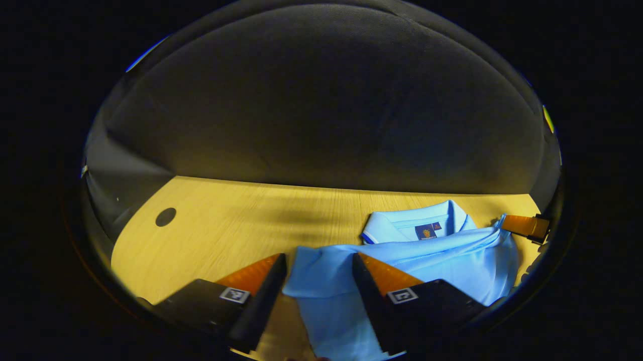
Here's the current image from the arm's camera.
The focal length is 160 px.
* **viewer distance to pixel <229, 134> (centimeters):** 17
* **Euclidean pixel <360, 130>–pixel <355, 124> (centimeters):** 1
* **depth reading for the collar at <417, 222> (centimeters):** 19
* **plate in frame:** No
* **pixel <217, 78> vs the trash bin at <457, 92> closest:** Not found
